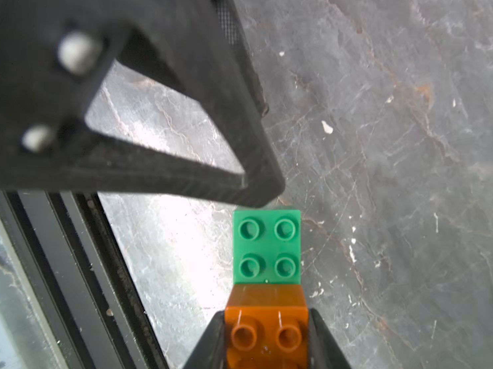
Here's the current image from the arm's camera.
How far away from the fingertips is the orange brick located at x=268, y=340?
12 millimeters.

